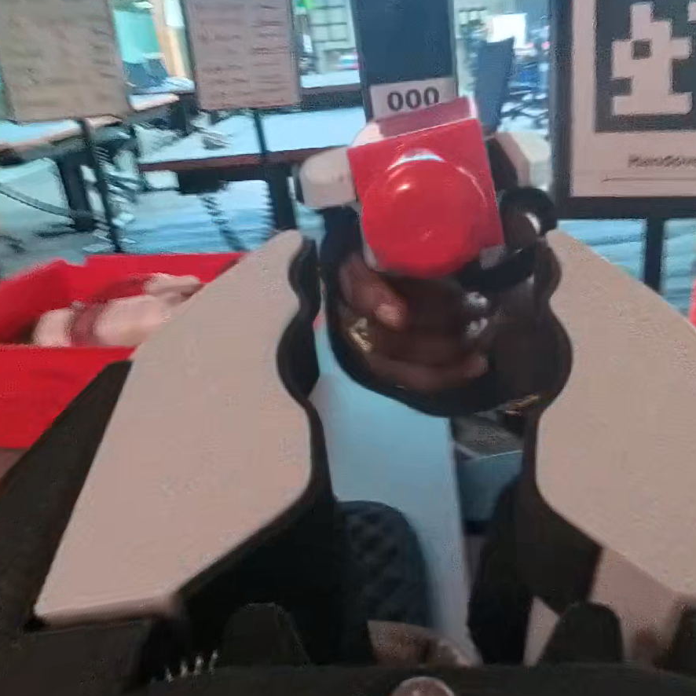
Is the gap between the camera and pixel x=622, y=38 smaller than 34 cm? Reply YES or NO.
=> NO
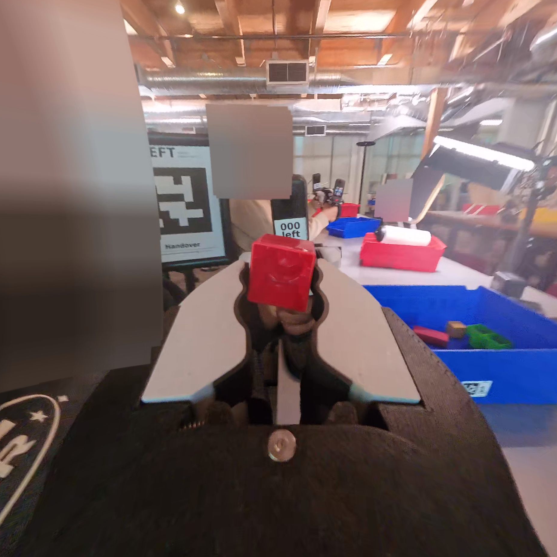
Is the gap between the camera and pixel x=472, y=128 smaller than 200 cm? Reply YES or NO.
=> NO
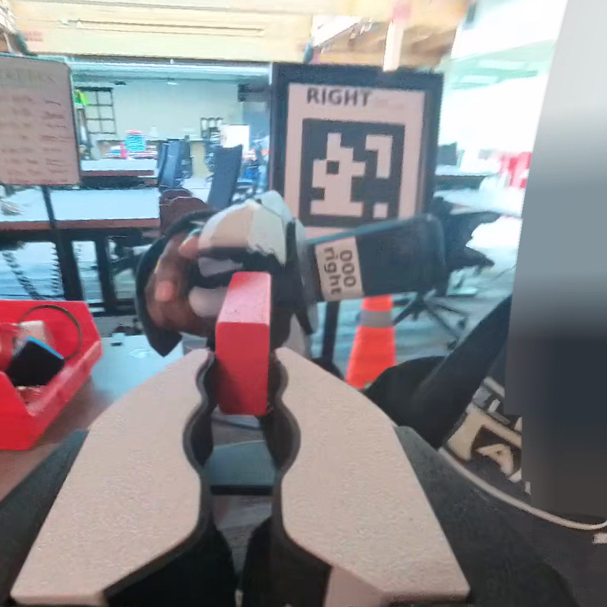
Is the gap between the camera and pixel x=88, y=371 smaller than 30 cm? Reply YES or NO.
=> NO
